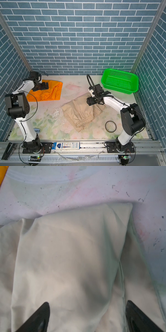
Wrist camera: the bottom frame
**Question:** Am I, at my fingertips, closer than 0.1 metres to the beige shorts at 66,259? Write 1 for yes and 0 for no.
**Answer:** 1

